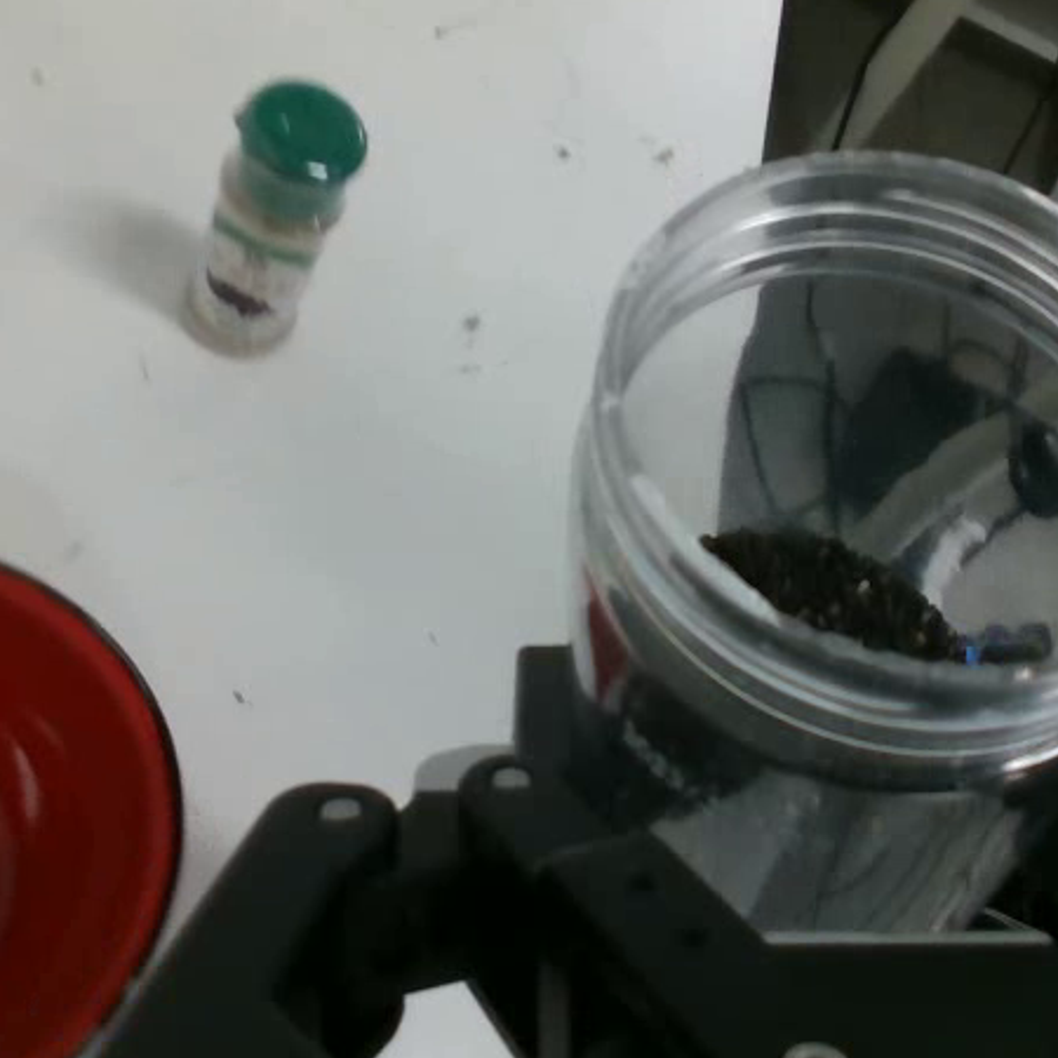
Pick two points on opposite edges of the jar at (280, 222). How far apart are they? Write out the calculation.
Physical size ≈ 3.2 cm
Opposite edges: (220, 198), (322, 239)
Size in pixels = √((322 − 220)² + (239 − 198)²) = 110 px
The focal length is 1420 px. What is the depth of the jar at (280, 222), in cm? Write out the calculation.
Distance = focal length × physical size ÷ size in pixels = 1420 × 3.2 ÷ 110 = 41.3 cm
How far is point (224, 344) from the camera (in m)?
0.481
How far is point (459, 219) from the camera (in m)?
0.548
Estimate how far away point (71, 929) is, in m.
0.364
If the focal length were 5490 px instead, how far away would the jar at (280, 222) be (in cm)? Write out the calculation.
Distance = focal length × physical size ÷ size in pixels = 5490 × 3.2 ÷ 110 = 159.7 cm
